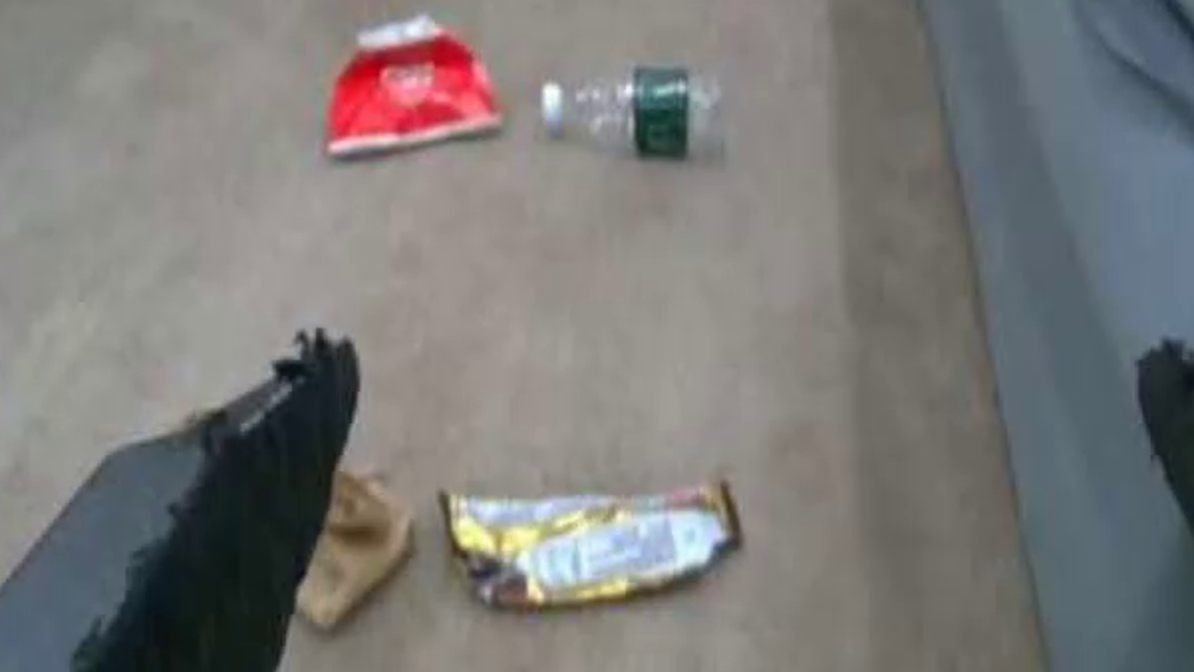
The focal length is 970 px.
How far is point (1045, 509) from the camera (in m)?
0.65
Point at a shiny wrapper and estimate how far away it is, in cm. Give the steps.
Position in the image: (577, 547)
Opposite edges: (453, 552), (739, 540)
Apparent size = √((739 - 453)² + (552 - 540)²) = 286 px
Actual size ≈ 19.4 cm
Distance = focal length × actual size / apparent size = 970 × 19.4 / 286 = 65.8 cm
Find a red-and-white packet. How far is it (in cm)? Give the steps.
Position in the image: (412, 90)
Opposite edges: (330, 98), (485, 69)
Apparent size = √((485 - 330)² + (98 - 69)²) = 158 px
Actual size ≈ 15.0 cm
Distance = focal length × actual size / apparent size = 970 × 15.0 / 158 = 92.1 cm
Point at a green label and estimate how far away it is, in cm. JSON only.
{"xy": [656, 84], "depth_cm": 94.5}
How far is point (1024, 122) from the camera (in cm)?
70.9
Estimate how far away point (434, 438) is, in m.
0.72
